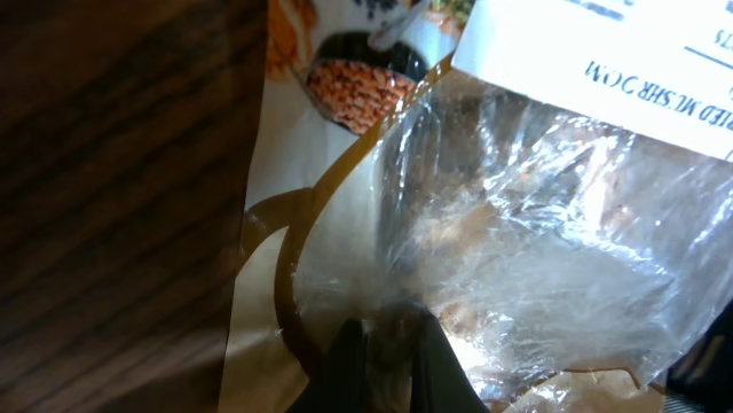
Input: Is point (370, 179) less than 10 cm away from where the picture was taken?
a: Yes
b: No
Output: a
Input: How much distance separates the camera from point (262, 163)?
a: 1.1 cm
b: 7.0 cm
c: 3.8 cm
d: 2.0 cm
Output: b
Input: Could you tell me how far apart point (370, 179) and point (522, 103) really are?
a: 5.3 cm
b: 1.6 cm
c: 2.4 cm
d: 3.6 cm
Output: d
